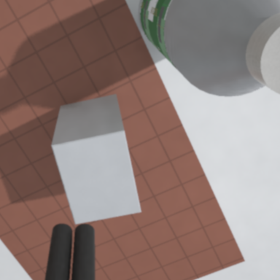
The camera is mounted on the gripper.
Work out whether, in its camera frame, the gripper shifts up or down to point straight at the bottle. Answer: up
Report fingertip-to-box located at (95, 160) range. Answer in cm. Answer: approximately 10.9 centimetres
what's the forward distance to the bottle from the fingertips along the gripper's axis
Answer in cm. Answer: approximately 2.9 centimetres
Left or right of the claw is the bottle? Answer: right
